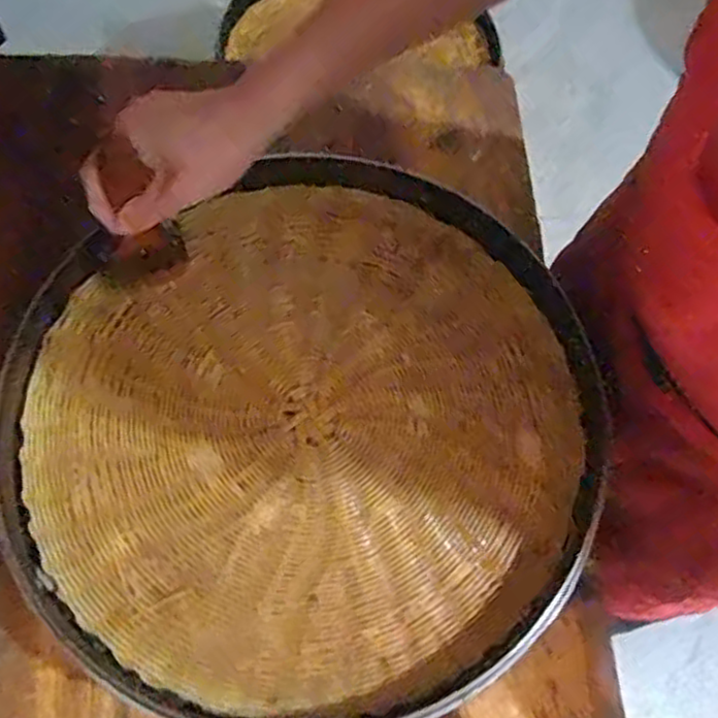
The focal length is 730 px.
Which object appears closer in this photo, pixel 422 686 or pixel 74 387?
pixel 422 686

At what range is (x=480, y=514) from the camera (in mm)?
558

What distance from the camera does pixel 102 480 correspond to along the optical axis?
54.8cm

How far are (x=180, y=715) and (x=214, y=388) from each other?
237 mm

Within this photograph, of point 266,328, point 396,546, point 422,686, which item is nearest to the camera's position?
point 422,686

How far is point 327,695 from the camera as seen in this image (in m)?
0.496

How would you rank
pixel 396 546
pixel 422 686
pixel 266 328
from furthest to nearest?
pixel 266 328 > pixel 396 546 > pixel 422 686

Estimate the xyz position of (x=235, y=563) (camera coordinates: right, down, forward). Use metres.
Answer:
(-0.089, 0.150, 0.530)

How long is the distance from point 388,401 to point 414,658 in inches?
7.69

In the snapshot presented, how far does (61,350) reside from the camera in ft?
1.894

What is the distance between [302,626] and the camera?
516 mm

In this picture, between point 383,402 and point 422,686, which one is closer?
point 422,686

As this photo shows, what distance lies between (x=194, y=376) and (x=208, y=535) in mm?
130

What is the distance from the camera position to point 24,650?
1.847ft

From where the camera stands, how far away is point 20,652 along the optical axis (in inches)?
22.13

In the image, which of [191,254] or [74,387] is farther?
[191,254]

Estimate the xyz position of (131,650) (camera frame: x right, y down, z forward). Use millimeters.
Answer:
(-157, 203, 507)

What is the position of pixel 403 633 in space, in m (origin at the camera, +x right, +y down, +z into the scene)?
(0.032, 0.197, 0.516)

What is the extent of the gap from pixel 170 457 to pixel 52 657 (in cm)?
17.8

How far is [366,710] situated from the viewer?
48.9 centimetres

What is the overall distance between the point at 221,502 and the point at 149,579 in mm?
72

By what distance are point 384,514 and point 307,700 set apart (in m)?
0.141

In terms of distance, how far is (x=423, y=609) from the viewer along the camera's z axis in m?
0.526
